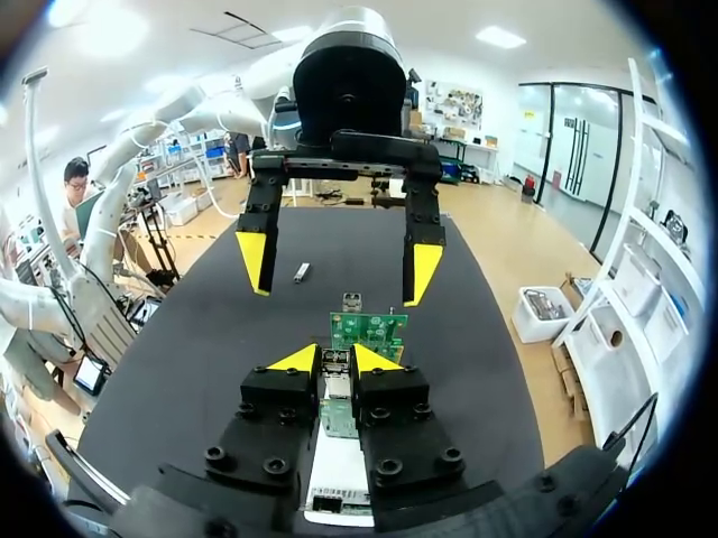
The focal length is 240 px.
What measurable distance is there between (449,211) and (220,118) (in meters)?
2.659

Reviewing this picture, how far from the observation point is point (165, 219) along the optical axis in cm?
250.8

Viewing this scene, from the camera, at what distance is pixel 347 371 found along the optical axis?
0.375 feet

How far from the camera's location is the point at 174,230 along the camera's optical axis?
246.4 centimetres

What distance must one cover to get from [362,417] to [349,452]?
0.208m

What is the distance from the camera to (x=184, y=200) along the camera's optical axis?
2766 mm

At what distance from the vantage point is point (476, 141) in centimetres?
343.5

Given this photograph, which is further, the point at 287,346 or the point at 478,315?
the point at 478,315

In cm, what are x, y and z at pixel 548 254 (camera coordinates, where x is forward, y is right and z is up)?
(178.9, 209.0, 8.1)

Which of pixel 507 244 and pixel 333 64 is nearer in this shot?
pixel 333 64

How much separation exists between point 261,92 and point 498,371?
501 millimetres

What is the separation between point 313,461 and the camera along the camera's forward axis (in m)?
0.191

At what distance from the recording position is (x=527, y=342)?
1.068 m

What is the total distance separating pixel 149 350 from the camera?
0.298 meters

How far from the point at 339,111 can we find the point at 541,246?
9.147 ft

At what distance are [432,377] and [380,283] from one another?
208mm

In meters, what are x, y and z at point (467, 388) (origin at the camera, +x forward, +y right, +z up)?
(0.255, 0.162, -0.168)

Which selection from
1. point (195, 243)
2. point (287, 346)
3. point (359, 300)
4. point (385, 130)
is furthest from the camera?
point (195, 243)

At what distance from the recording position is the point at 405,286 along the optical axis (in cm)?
14.0

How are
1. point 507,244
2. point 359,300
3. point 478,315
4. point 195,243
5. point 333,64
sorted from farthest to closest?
1. point 195,243
2. point 507,244
3. point 478,315
4. point 359,300
5. point 333,64

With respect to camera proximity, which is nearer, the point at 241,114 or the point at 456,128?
the point at 241,114

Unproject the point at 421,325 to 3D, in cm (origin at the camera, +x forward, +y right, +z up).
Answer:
(35.4, 12.0, -10.0)

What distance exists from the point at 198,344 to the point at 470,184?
4290 millimetres
